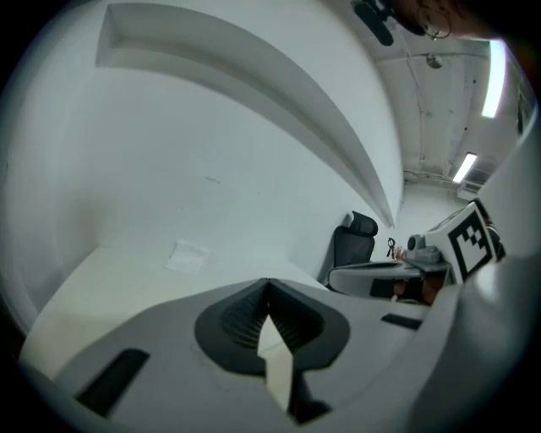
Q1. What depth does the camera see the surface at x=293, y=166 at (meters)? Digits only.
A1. 0.539

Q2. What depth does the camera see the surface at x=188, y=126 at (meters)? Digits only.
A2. 0.292

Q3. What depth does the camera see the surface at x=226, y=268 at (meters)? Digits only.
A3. 0.418

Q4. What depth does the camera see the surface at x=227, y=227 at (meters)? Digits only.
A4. 0.442

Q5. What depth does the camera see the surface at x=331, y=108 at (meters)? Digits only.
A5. 0.411

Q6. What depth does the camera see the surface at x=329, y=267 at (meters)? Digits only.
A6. 0.998

